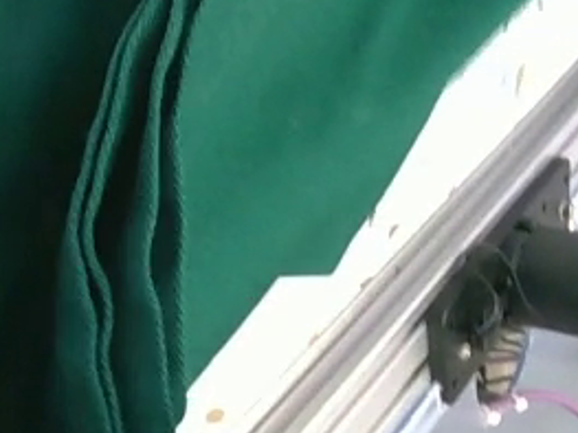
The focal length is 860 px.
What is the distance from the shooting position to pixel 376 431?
0.450 meters

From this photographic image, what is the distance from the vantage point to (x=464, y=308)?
0.499 m

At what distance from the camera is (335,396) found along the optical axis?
40.7 centimetres

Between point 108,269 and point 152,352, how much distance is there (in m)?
0.016

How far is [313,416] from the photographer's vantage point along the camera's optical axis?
393 millimetres

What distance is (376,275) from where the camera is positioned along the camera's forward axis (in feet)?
1.403

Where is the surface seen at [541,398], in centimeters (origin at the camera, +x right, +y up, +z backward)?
(19.4, -14.3, -68.8)

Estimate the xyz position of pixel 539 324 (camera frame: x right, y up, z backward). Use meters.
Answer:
(0.147, -0.065, -0.529)

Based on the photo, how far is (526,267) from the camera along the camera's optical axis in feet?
1.716

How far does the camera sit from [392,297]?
444mm

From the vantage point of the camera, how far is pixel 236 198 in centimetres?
23.3

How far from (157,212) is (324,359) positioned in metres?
0.254

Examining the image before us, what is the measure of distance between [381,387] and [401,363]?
0.023 metres

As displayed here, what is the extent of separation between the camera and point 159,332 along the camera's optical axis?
0.470ft

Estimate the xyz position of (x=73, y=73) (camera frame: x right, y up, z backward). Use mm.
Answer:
(-49, 33, -195)

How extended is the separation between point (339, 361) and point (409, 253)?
3.05 inches
